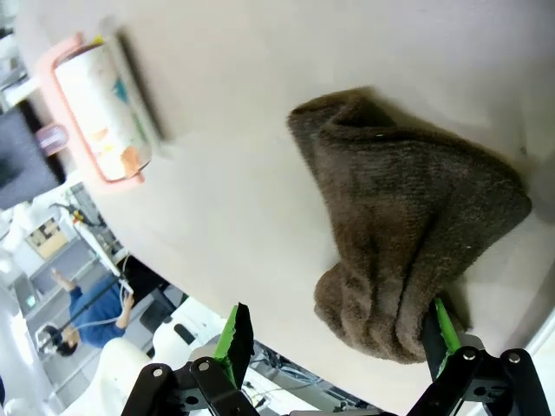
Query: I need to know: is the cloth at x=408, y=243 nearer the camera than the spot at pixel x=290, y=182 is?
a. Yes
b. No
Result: a
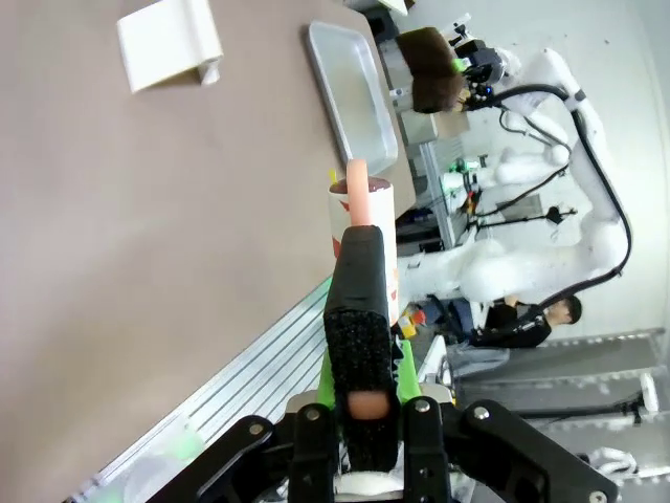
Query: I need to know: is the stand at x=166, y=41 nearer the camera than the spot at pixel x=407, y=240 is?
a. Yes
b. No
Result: a
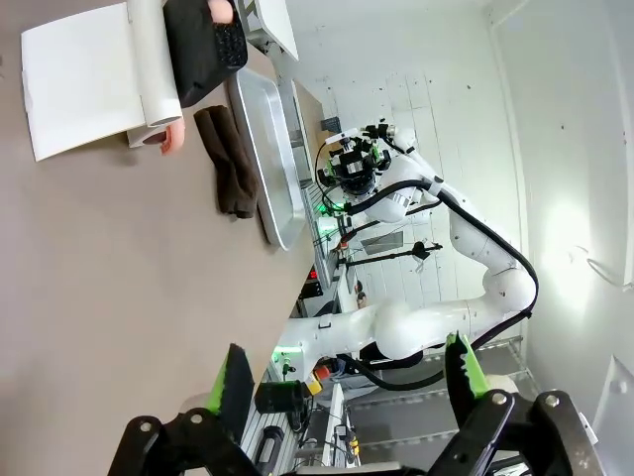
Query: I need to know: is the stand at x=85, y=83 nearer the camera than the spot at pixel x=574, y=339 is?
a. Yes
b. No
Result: a
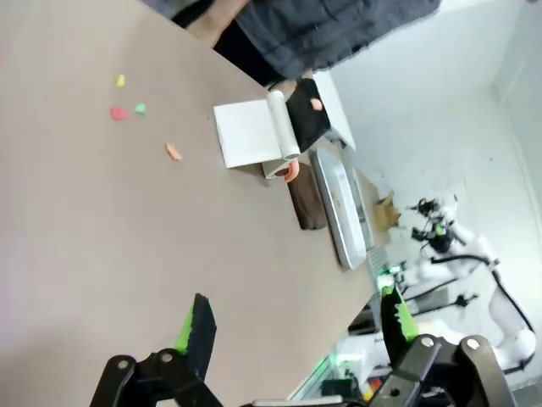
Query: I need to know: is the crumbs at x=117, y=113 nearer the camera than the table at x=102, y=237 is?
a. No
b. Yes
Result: a
